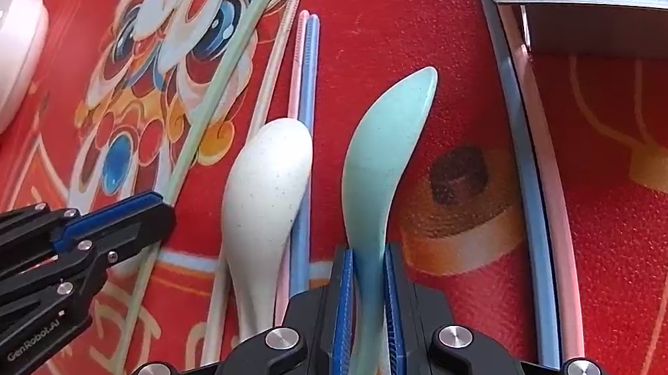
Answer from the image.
Based on the photo, the length of the white spoon at (272, 166) is estimated at 7 cm.
Looking at the teal spoon at (387, 133) and the white spoon at (272, 166), the one further back is the white spoon.
Measured point to point, the white spoon at (272, 166) and the teal spoon at (387, 133) are 5 cm apart.
